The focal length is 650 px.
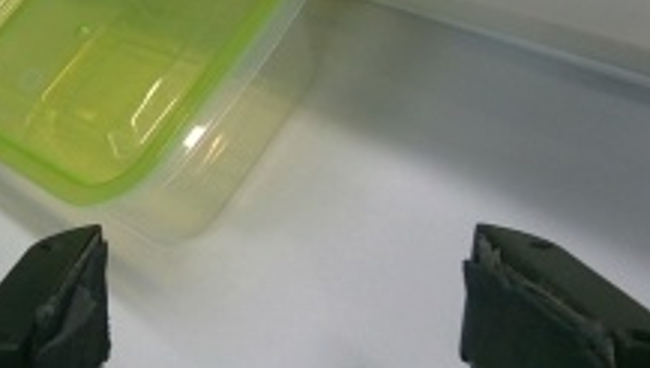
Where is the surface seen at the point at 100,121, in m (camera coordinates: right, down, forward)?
(-0.096, -0.027, 0.269)

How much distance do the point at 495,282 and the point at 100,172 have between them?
125mm

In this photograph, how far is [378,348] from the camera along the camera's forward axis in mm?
179

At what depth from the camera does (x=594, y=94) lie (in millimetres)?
198

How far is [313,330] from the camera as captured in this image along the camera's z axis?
0.615 ft

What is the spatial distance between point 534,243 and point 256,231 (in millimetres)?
126

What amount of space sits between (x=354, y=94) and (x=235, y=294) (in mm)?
80

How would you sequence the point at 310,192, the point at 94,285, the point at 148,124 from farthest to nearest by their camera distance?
the point at 148,124
the point at 310,192
the point at 94,285

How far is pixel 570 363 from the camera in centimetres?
7.8

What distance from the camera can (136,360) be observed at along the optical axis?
201 mm

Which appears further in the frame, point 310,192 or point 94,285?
point 310,192

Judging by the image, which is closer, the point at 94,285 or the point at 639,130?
the point at 94,285

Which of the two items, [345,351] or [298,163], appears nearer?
[345,351]

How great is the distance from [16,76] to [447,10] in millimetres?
174

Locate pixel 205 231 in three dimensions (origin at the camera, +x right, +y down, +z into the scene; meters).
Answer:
(-0.041, 0.016, 0.220)

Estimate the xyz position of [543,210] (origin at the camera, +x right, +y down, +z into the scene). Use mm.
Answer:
(58, 8, 184)

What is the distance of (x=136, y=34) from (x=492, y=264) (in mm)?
223

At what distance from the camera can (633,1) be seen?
193mm

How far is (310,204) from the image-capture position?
0.693 feet

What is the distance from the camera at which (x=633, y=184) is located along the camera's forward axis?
0.181 meters

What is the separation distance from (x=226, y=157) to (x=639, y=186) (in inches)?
4.99

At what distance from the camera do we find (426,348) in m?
0.175

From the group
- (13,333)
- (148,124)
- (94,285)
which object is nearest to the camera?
(13,333)
